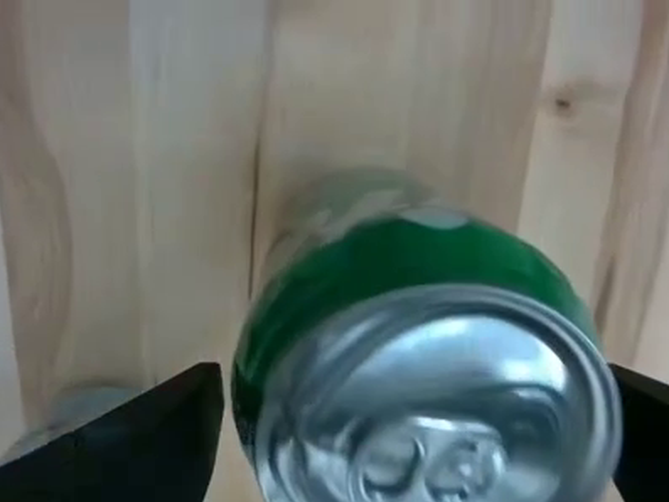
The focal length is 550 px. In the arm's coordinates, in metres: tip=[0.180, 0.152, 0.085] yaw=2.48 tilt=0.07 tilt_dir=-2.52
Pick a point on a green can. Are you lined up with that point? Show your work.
Green can: at (420, 406)
Going straight down, the gripper lands at: (423, 394)
Offset right in the picture ~ -0.004 m
Offset up in the picture ~ 0.013 m (measured parallel to the ground, though from here the point appears below the landing spot)
Picture right, in the arm's axes = (cos(yaw), sin(yaw)) = (cos(2.48), sin(2.48)) = (-0.789, 0.614)
Picture up, in the arm's axes = (-sin(yaw), cos(yaw)) = (-0.614, -0.789)
Move = offset right * picture right + offset up * picture up = -0.004 * (-0.789, 0.614) + 0.013 * (-0.614, -0.789) = (-0.005, -0.013) m
Goal = tip + move = (0.180, 0.152) + (-0.005, -0.013) = (0.175, 0.139) m
Length of the move = sqrt((-0.005)**2 + (-0.013)**2) = 0.014 m
Lined up (within 0.02 m)? 0.014 < 0.02, so yes
